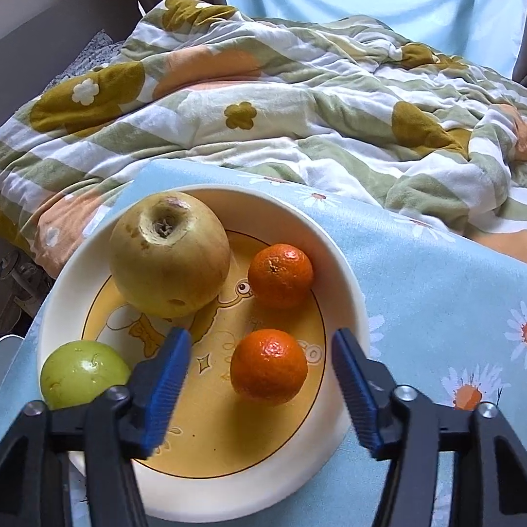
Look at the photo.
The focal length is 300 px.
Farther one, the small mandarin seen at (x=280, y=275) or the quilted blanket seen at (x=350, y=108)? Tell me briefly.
That would be the quilted blanket.
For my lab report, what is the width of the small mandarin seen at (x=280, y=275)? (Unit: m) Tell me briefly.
0.035 meters
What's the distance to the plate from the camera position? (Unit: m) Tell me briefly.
It's roughly 0.135 meters from the lens.
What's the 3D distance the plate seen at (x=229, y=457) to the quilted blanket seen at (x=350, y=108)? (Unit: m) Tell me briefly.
roughly 0.579 meters
